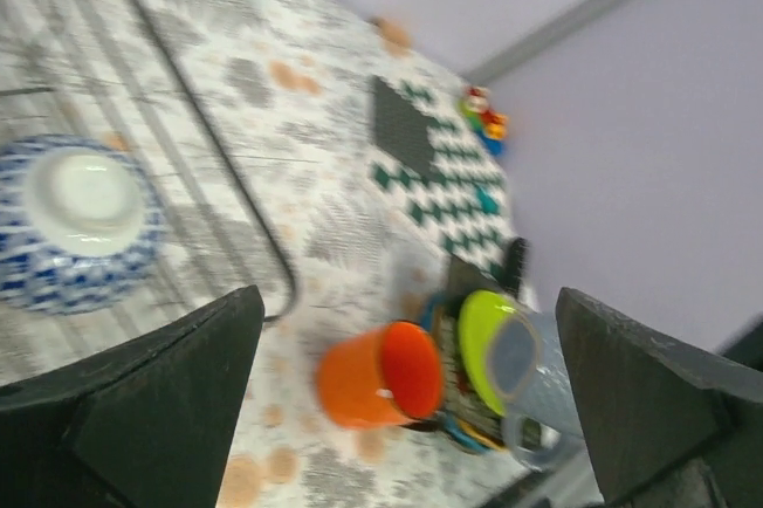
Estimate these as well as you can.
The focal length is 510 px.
<question>Would `dist(the grey cup seen at (526, 364)) > dist(the orange mug seen at (378, 381))` evaluate to true, with dist measured from the camera?</question>
<answer>no</answer>
<question>Which vertical edge of the frame is not the closest one to the patterned bowl seen at (54, 240), left or right?</question>
<answer>right</answer>
<question>Which vertical edge of the frame is the closest one to the grey cup seen at (526, 364), right or left?</question>
<answer>right</answer>
<question>If a grasp were aimed at the exact centre of this view, on which side of the gripper would the patterned bowl seen at (54, 240) be, left or right?</question>
<answer>left</answer>
